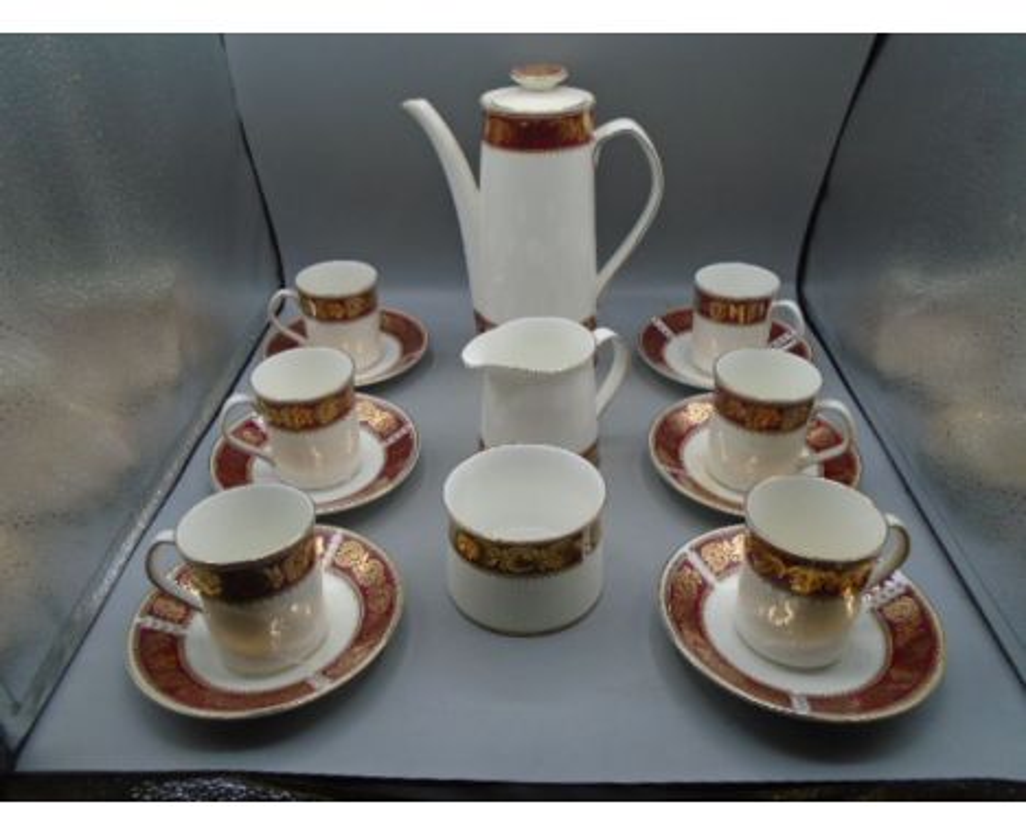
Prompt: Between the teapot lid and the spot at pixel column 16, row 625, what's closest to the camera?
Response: spot at pixel column 16, row 625

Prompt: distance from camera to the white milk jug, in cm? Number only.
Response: 82.2

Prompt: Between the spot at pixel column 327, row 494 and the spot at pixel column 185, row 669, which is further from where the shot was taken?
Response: spot at pixel column 327, row 494

